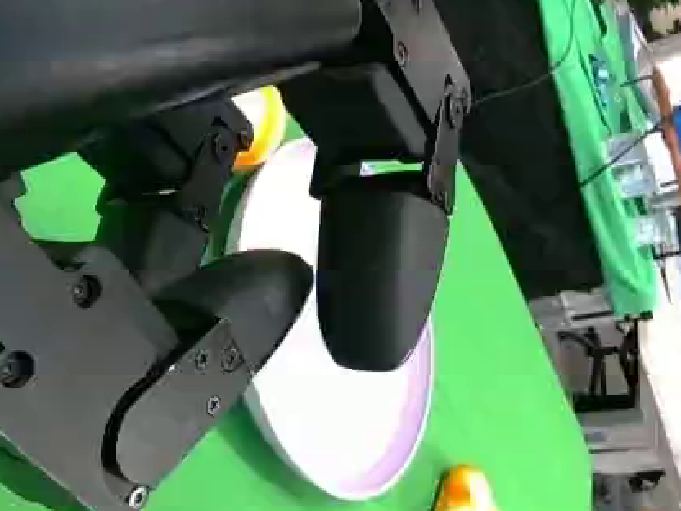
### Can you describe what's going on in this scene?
A black mechanical gripper reaches over a bright green surface, with its fingers above a pale dish. Orange-yellow items sit near the dish, one above it and one below. In the background on the right there is another green-covered area with cables and assorted equipment.

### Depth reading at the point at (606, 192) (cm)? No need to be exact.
95 cm

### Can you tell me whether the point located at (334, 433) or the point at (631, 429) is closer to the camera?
The point located at (334, 433)

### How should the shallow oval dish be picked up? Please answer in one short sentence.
Grip it gently by the rim and keep it level as you lift.

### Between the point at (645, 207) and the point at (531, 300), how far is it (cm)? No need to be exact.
28 cm

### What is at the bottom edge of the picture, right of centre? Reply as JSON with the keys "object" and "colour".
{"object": "a shiny rounded item, partly cut off by the edge of the picture", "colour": "orange-yellow"}

